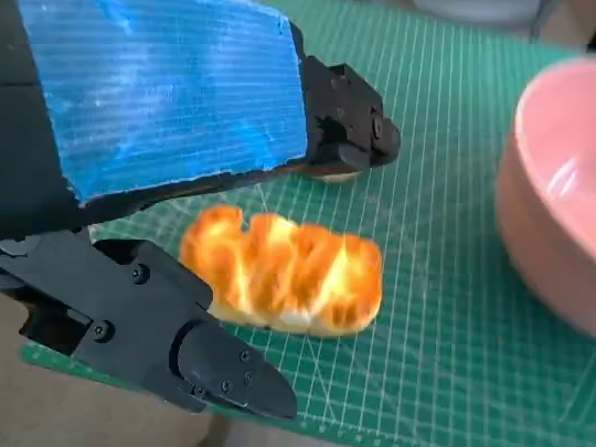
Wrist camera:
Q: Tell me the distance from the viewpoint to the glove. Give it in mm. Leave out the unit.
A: no glove in view
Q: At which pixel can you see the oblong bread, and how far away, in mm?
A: [280, 269], 205 millimeters
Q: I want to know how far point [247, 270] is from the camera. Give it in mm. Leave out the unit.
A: 208
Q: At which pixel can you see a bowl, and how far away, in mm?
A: [595, 193], 306 millimeters
